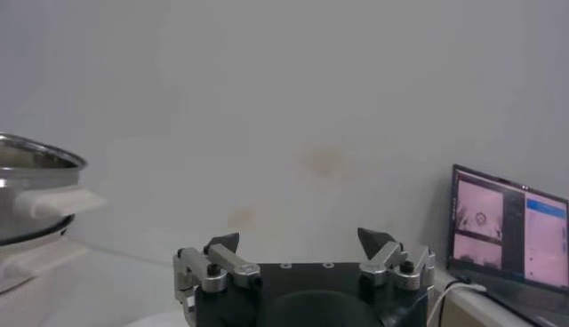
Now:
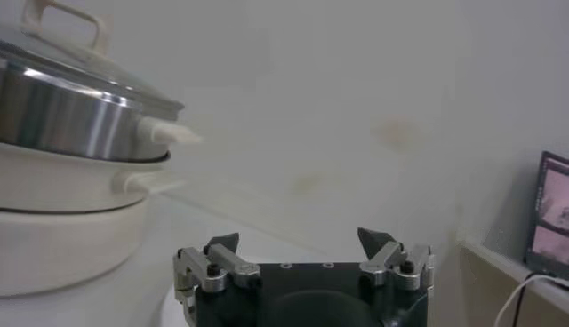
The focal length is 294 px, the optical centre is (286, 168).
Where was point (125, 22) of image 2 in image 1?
[28, 67]
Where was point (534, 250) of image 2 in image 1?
[455, 256]
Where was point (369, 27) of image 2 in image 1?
[287, 62]
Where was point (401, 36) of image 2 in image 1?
[318, 69]
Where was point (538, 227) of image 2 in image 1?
[456, 234]
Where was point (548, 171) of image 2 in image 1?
[460, 182]
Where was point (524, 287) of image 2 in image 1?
[444, 297]
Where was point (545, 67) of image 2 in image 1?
[446, 90]
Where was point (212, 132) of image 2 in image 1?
[136, 176]
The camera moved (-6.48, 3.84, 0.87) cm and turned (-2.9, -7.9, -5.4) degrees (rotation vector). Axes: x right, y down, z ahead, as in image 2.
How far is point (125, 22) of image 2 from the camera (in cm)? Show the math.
In image 1: (28, 67)
Lens distortion: small
With the camera's turn undone = (28, 67) rotated by (2.9, 7.9, 5.4) degrees = (98, 41)
Shift in x = 98 − 125 = -27 px
Pixels from centre = 98 − 286 = -188 px
Depth = (focal length × move right − pixels from centre × move ahead) / shift = (294 × (-6.48) − (-188) × 0.87) / (-27) = (-1905.12 − (-163.56)) / (-27) = -1741.56 / (-27) = 64.5 cm
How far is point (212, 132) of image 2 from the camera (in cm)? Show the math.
In image 1: (136, 176)
Lens distortion: small
With the camera's turn undone = (136, 176) rotated by (2.9, 7.9, 5.4) degrees = (184, 150)
Shift in x = 184 − 212 = -28 px
Pixels from centre = 184 − 286 = -102 px
Depth = (focal length × move right − pixels from centre × move ahead) / shift = (294 × (-6.48) − (-102) × 0.87) / (-28) = (-1905.12 − (-88.74)) / (-28) = -1816.38 / (-28) = 64.9 cm
